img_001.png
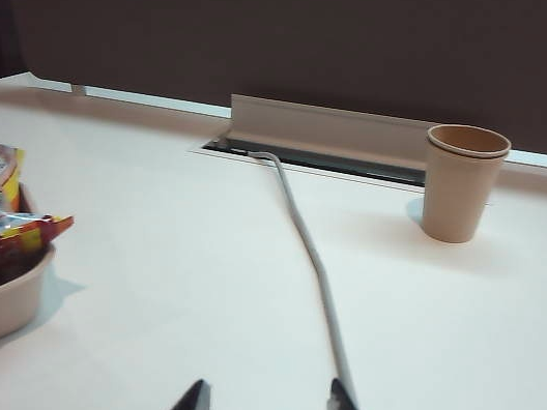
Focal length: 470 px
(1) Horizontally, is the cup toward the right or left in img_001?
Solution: Right.
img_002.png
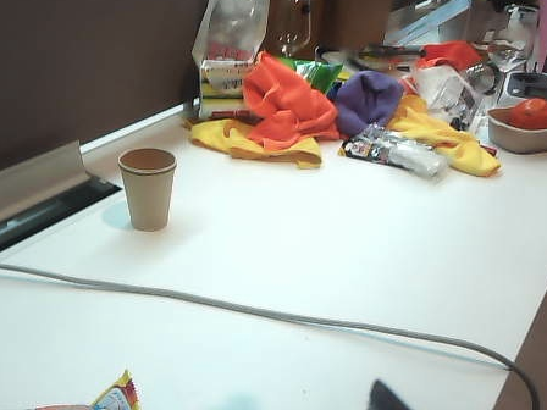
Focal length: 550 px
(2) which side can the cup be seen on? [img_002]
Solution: Left.
